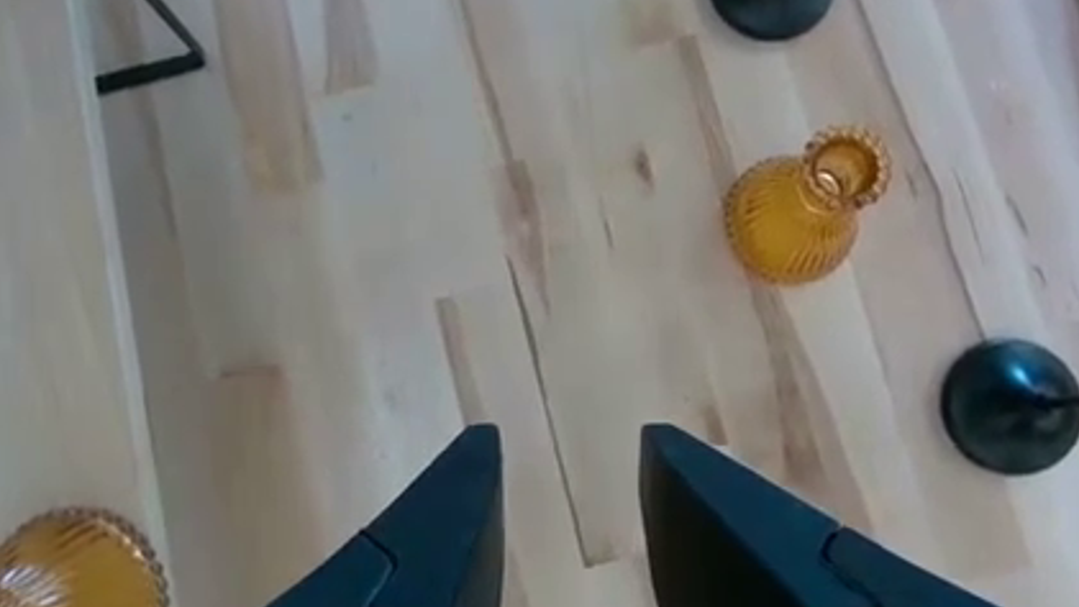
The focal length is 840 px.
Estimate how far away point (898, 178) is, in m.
0.447
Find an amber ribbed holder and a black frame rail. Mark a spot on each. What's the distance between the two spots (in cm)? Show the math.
Amber ribbed holder: pixel (795, 201), depth ≈ 39.7 cm
Black frame rail: pixel (157, 72), depth ≈ 47.6 cm
Gap across the image ≈ 34.9 cm
Depth gap = 47.6 - 39.7 = 7.9 cm
Total distance = sqrt(gap across the image^2 + depth gap^2) = sqrt(34.9^2 + 7.9^2) = 35.8 cm
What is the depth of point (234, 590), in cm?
43.5
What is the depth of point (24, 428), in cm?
30.4
